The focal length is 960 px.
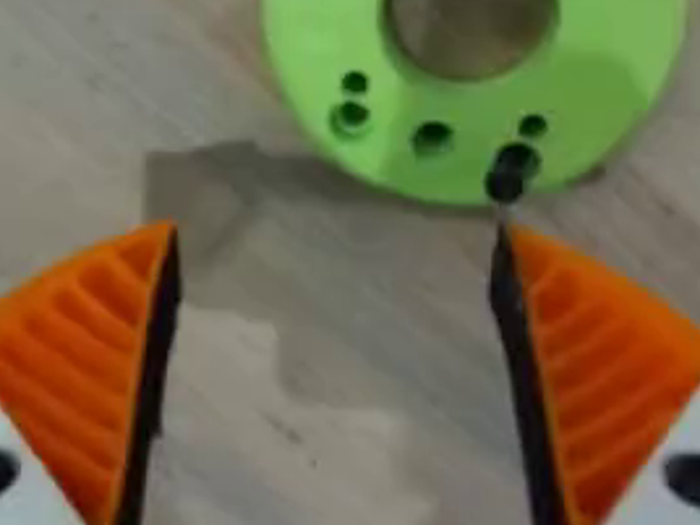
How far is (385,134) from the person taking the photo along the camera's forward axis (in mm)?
216

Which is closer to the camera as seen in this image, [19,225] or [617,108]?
[617,108]

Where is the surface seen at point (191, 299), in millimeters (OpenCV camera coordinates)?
(-44, 10, 262)

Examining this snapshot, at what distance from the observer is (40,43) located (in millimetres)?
235

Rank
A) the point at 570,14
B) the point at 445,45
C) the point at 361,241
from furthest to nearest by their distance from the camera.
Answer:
1. the point at 361,241
2. the point at 445,45
3. the point at 570,14

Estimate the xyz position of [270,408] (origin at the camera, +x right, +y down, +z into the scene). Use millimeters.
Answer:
(-23, 42, 274)

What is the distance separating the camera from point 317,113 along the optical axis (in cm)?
21.6

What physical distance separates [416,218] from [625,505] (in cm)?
13.4

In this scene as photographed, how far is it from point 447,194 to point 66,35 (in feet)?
0.334

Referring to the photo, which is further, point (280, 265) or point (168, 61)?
point (280, 265)

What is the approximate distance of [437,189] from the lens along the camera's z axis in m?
0.221

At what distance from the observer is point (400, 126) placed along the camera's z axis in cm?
21.5

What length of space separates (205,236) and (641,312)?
129mm

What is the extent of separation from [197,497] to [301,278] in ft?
0.270

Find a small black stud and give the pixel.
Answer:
(508, 176)

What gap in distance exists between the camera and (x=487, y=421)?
269 mm

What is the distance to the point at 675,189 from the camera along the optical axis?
236 mm

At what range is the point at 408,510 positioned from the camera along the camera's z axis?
285mm
